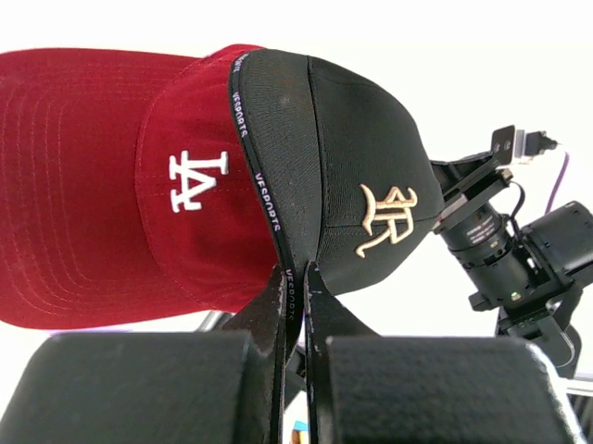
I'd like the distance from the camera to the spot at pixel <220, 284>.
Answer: approx. 21.2 cm
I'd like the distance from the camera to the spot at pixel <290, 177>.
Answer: approx. 13.7 cm
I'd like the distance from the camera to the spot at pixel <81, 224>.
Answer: approx. 17.2 cm
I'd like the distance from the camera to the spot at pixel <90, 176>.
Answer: approx. 17.2 cm
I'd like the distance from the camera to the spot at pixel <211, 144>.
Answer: approx. 18.3 cm
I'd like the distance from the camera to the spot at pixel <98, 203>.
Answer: approx. 17.4 cm
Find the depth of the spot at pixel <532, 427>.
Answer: approx. 3.0 cm
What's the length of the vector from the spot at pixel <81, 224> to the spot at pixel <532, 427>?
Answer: approx. 18.9 cm
